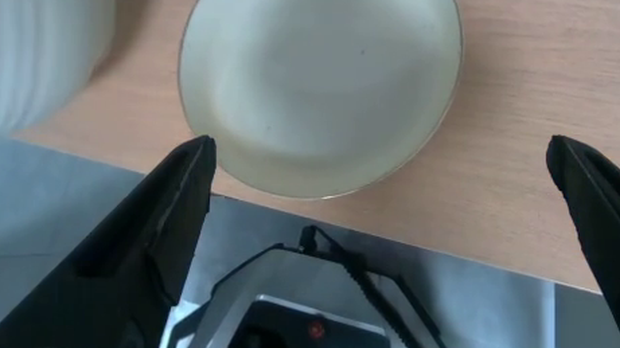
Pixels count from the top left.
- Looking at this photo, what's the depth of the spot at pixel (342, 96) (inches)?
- 9.3 in
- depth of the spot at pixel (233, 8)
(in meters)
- 0.241 m
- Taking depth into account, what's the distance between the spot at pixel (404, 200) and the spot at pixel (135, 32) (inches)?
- 7.7 in
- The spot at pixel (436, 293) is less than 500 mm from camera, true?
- no
